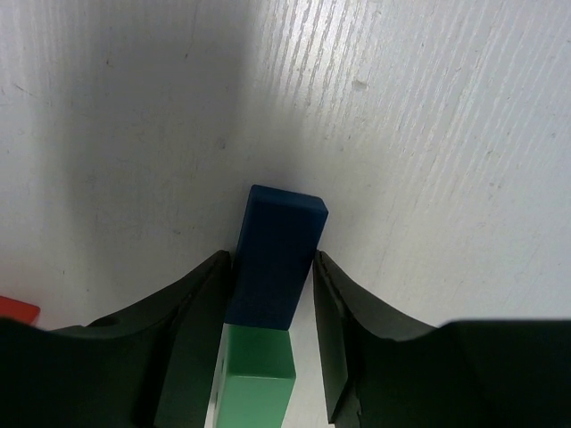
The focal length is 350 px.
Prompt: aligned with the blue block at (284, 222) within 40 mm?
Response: yes

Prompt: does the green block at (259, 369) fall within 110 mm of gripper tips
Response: yes

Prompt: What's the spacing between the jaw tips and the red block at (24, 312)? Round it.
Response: 4 in

